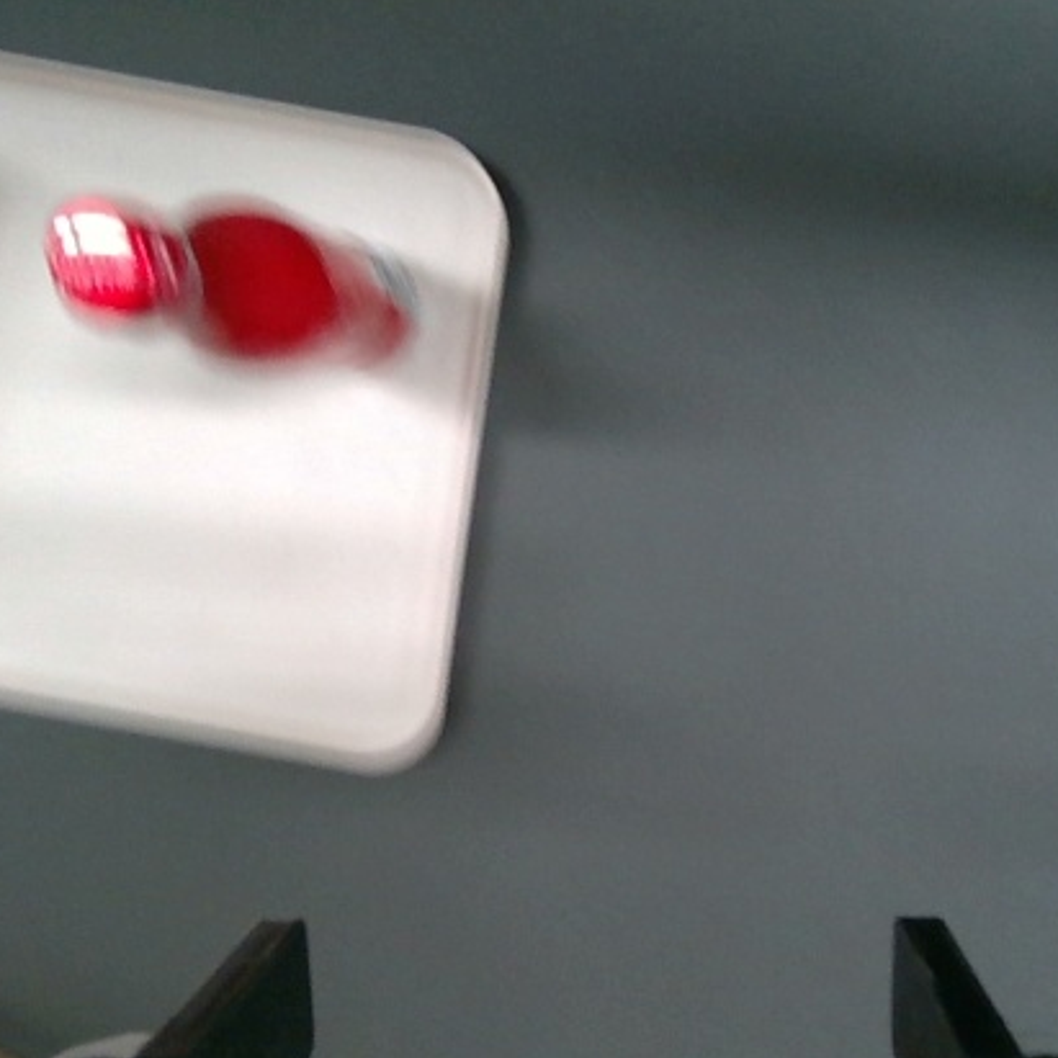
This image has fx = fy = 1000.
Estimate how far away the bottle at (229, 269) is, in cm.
26.8
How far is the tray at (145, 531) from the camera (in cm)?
43.4
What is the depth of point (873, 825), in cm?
45.6
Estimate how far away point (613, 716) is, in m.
0.447
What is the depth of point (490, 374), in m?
0.417
